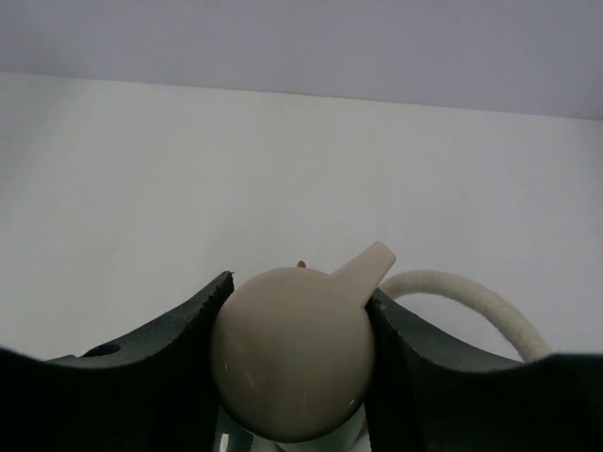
Is the spot at pixel (x=350, y=283) less than 20 centimeters out from the lens?
1: No 2: Yes
2: Yes

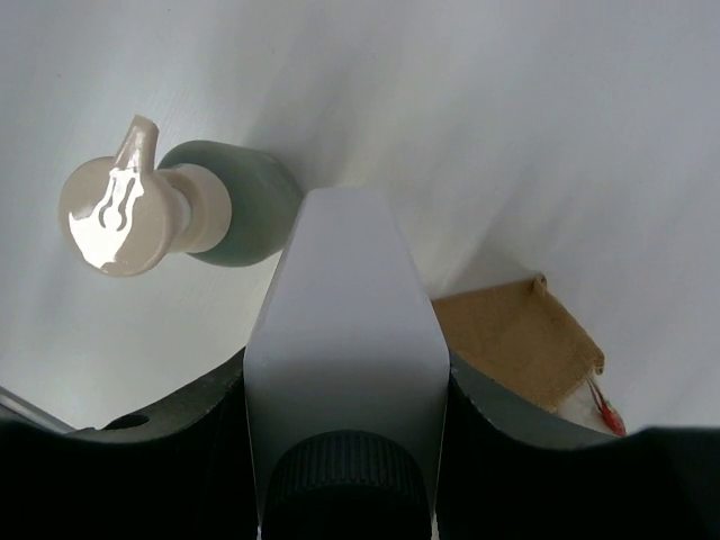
Is the spot at pixel (x=330, y=106) less than 80 centimeters out from the lens?
1: Yes 2: No
1: Yes

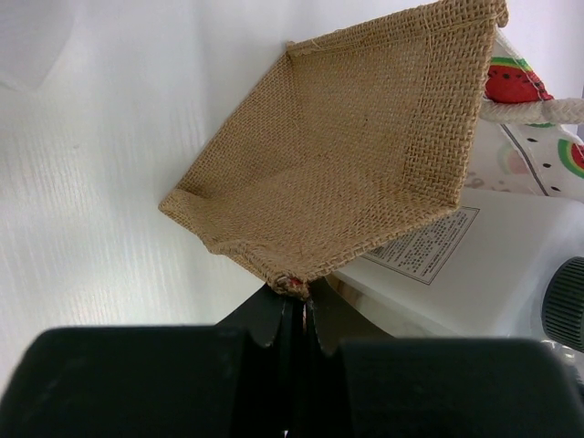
Is the spot at pixel (x=182, y=140) less than 45 centimeters out from the lens?
1: Yes 2: No
1: Yes

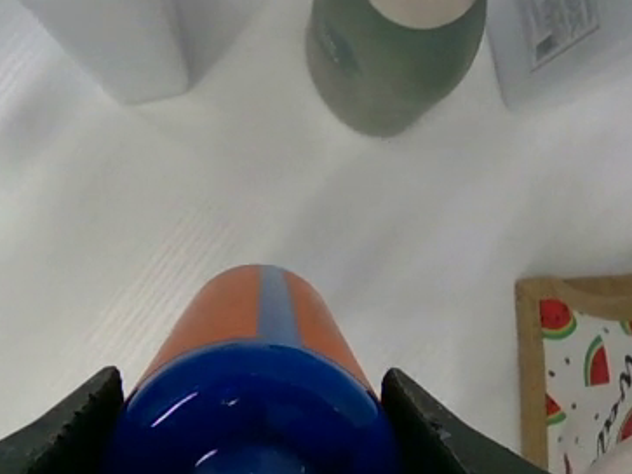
Is the spot at pixel (x=437, y=25) less than 12 centimeters out from the lens?
1: No 2: Yes
1: No

